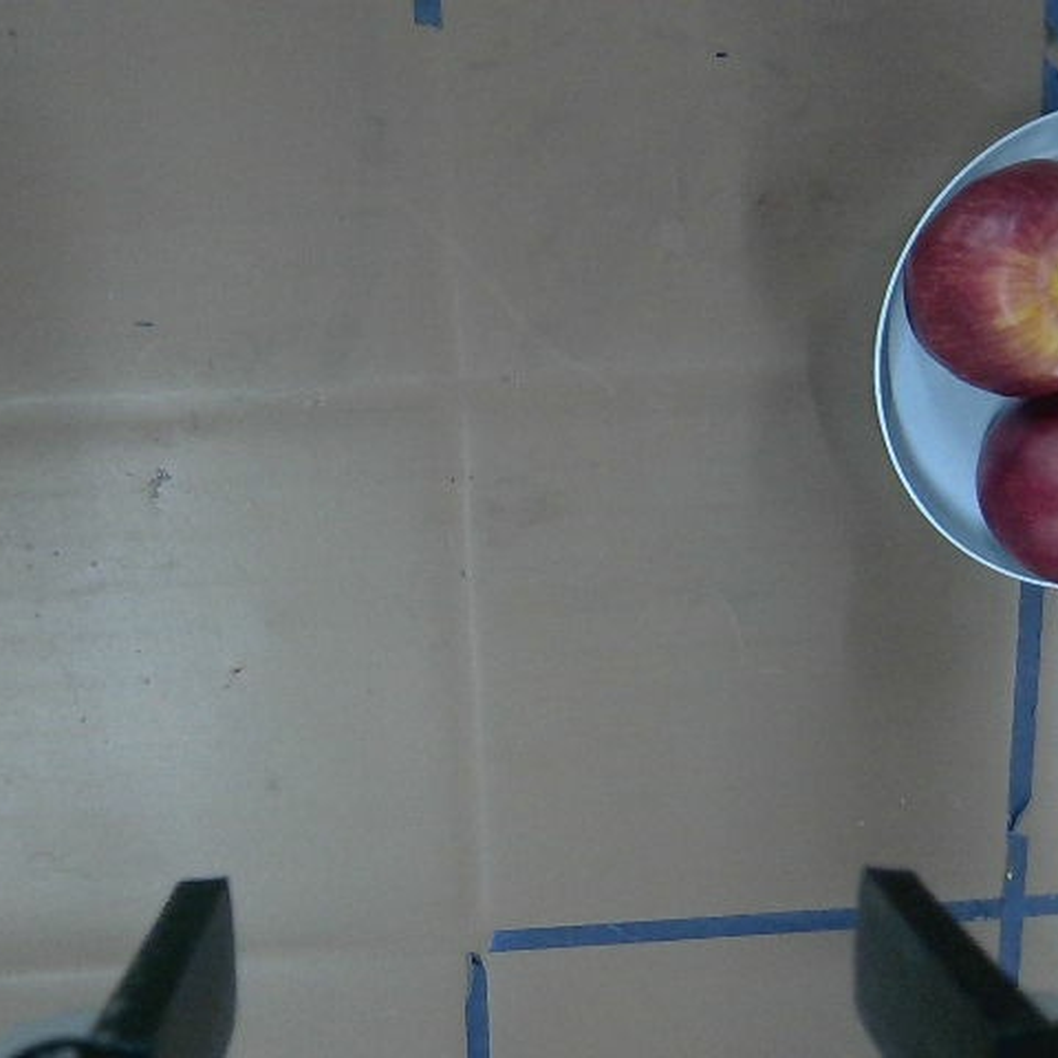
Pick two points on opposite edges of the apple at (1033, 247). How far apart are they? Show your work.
Actual size ≈ 7.8 cm
Opposite edges: (1033, 159), (1033, 395)
Size in the image = 395 − 159 = 236 px
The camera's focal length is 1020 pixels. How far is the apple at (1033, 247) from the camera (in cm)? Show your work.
Distance = focal length × actual size / size in the image = 1020 × 7.8 / 236 = 33.7 cm
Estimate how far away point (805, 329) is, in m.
0.400
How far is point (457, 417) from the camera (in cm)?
40.2
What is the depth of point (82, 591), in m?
0.411
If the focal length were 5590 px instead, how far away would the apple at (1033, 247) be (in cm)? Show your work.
Distance = focal length × actual size / size in the image = 5590 × 7.8 / 236 = 184.8 cm
